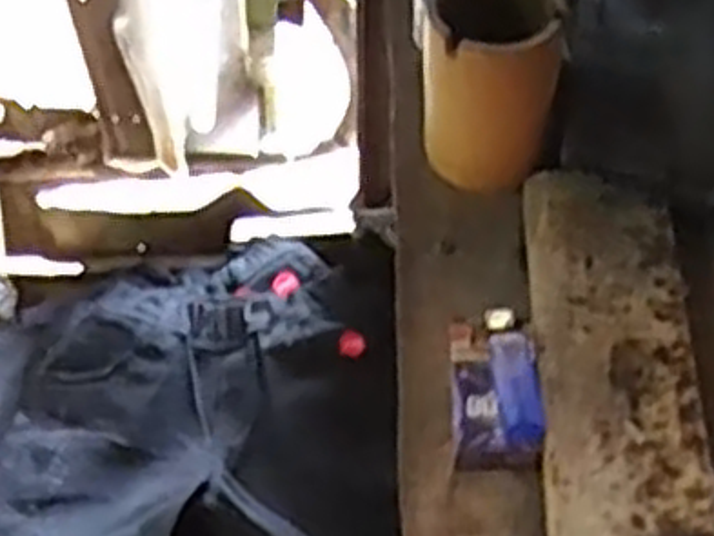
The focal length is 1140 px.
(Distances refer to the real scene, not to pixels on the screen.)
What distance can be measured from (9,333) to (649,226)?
760 millimetres

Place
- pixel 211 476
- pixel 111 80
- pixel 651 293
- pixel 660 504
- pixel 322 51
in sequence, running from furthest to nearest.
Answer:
1. pixel 322 51
2. pixel 111 80
3. pixel 211 476
4. pixel 651 293
5. pixel 660 504

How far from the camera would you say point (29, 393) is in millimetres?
1160

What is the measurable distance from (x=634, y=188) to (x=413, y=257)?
0.15 metres

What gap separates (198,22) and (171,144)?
19.5 centimetres

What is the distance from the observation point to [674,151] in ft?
2.43

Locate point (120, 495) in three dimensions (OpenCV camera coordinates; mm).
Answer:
(-215, 207, 1048)

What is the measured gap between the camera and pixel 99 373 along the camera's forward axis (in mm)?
1098

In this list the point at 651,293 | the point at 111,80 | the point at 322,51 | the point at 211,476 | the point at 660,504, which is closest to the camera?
the point at 660,504

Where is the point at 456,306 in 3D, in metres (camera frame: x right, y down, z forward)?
(0.064, 0.024, 0.725)

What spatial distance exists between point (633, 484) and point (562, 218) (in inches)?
7.64

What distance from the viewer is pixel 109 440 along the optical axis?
1077 millimetres

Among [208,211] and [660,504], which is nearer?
[660,504]

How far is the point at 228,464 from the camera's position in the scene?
1.04 m

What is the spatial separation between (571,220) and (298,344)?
0.39 metres

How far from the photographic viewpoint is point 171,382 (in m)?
1.10

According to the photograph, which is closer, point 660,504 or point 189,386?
point 660,504

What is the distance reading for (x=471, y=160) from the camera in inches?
30.04

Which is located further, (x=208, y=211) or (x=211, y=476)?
(x=208, y=211)

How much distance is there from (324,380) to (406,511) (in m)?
0.40

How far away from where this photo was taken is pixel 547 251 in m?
0.73

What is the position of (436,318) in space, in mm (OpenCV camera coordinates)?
(51, 32, 721)

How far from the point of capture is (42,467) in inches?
41.90
